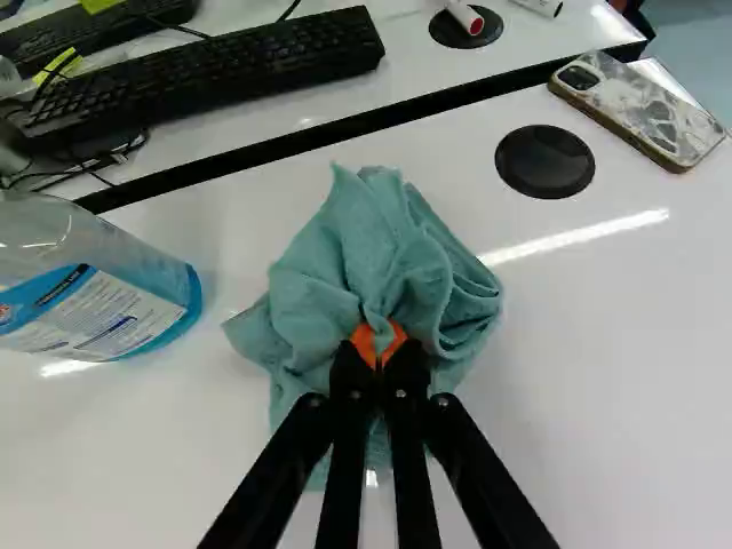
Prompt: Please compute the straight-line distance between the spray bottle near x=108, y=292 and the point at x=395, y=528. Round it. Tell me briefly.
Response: Somewhere around 23 centimeters.

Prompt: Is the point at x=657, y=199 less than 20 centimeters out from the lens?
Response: nope

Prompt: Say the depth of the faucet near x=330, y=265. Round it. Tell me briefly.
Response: This photo doesn't show any faucet.

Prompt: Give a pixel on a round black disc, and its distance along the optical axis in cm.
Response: x=544, y=161, 26 centimeters

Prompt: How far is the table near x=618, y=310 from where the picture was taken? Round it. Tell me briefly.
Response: Depth: 21 centimeters.

